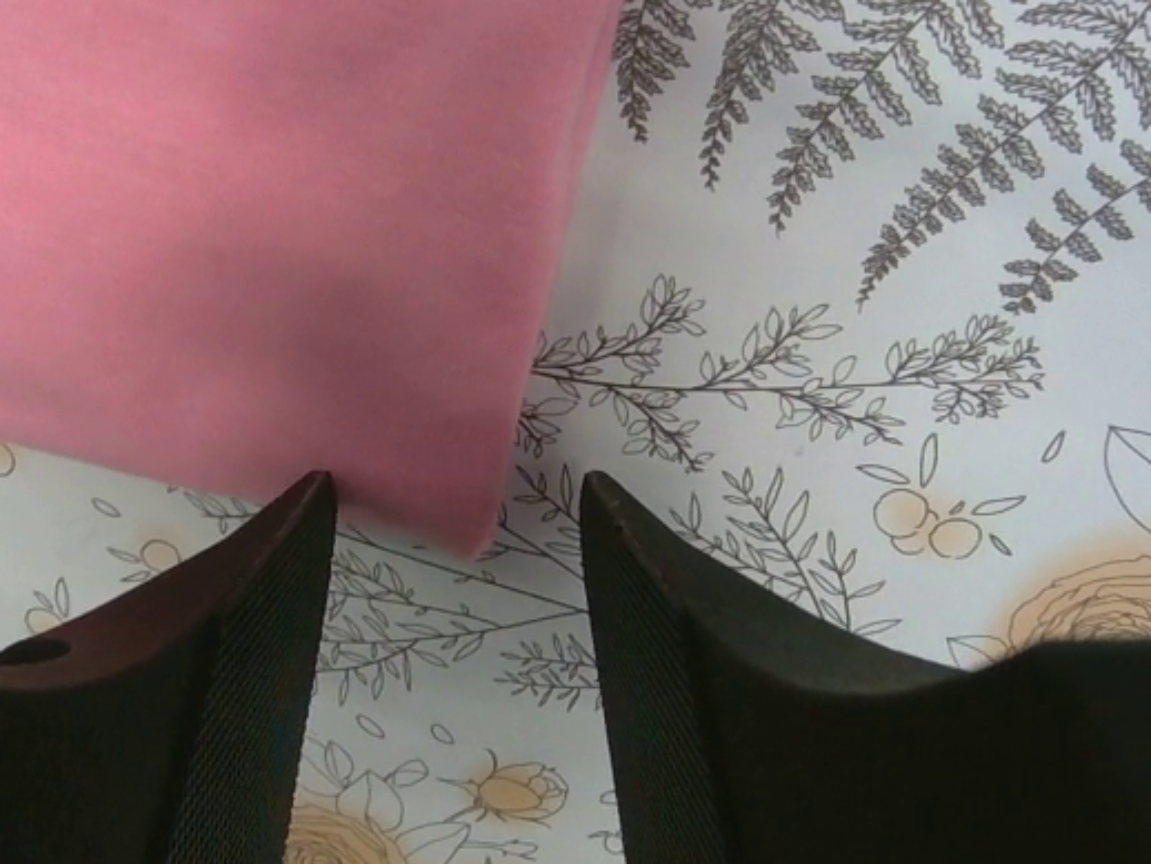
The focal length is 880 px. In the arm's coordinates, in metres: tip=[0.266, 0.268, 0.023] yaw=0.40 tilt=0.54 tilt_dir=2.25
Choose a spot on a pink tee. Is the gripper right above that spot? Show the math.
Pink tee: pixel (167, 147)
Going straight down, the gripper lands at: (459, 482)
Offset right in the image ≈ -0.042 m
Offset up in the image ≈ 0.058 m
Image right, in the arm's axes = (cos(yaw), sin(yaw)) = (cos(0.40), sin(0.40)) = (0.921, 0.389)
Image up, in the arm's axes = (-sin(yaw), cos(yaw)) = (-0.389, 0.921)
Move = offset right × image right + offset up × image up = -0.042 × (0.921, 0.389) + 0.058 × (-0.389, 0.921) = (-0.061, 0.037) m
New position = tip + move = (0.266, 0.268) + (-0.061, 0.037) = (0.205, 0.305) m
Length of the move = √((-0.061)² + 0.037²) = 0.071 m
Lined up (within 0.02 m)? 0.071 ≥ 0.02, so no
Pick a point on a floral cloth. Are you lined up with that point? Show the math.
Floral cloth: pixel (858, 332)
Going straight down, the gripper lands at: (459, 482)
Offset right in the image ≈ 0.064 m
Offset up in the image ≈ 0.030 m
Image right, in the arm's axes = (cos(yaw), sin(yaw)) = (cos(0.40), sin(0.40)) = (0.921, 0.389)
Image up, in the arm's axes = (-sin(yaw), cos(yaw)) = (-0.389, 0.921)
Move = offset right × image right + offset up × image up = 0.064 × (0.921, 0.389) + 0.030 × (-0.389, 0.921) = (0.047, 0.053) m
New position = tip + move = (0.266, 0.268) + (0.047, 0.053) = (0.313, 0.321) m
Length of the move = √(0.047² + 0.053²) = 0.071 m
Lined up (within 0.02 m)? 0.071 ≥ 0.02, so no
